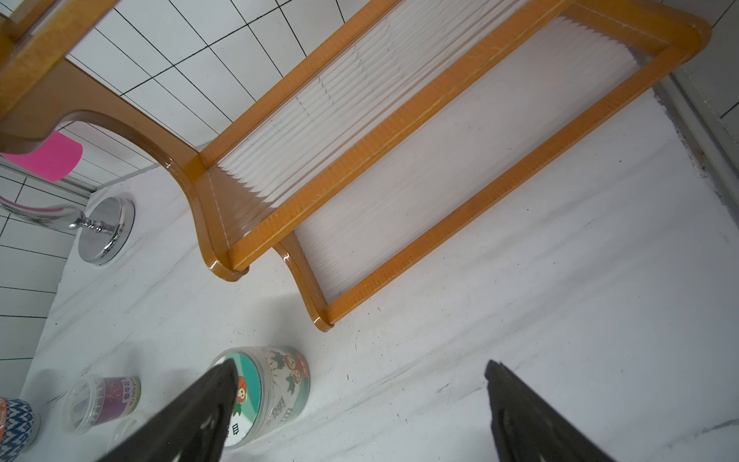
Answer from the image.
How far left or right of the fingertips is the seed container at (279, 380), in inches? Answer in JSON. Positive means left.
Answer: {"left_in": 3.3}
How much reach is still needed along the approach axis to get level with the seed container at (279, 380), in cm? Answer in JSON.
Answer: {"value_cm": 11.3}
